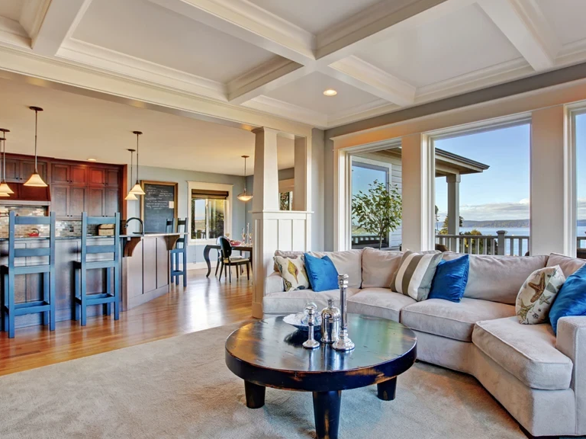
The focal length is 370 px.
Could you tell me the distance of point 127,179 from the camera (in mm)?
8406

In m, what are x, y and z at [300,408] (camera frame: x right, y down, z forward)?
(0.04, 1.15, 2.22)

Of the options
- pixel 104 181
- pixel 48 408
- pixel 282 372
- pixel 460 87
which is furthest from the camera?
pixel 104 181

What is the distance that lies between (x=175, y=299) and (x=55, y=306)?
63.3 inches

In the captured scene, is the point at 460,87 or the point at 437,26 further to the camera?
the point at 460,87

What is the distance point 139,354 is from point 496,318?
2903 mm

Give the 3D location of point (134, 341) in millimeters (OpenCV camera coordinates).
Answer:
(-1540, 1185, 3560)

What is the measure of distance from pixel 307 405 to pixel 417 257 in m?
1.86

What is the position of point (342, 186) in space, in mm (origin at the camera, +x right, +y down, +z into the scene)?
(680, -457, 5117)

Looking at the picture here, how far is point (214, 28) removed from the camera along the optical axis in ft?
8.82

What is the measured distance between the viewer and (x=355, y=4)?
2447 millimetres

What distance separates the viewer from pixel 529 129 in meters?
3.53

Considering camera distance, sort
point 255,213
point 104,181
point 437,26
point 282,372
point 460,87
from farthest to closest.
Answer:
1. point 104,181
2. point 255,213
3. point 460,87
4. point 437,26
5. point 282,372

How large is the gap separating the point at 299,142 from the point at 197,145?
2362 millimetres

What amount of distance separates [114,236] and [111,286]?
2.17ft

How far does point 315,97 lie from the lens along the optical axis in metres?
4.21

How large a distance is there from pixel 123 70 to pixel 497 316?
12.1 ft

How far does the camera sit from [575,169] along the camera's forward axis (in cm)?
324

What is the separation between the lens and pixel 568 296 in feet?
7.42

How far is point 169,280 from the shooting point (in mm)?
6072

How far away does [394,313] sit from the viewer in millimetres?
3063

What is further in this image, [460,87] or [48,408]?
[460,87]
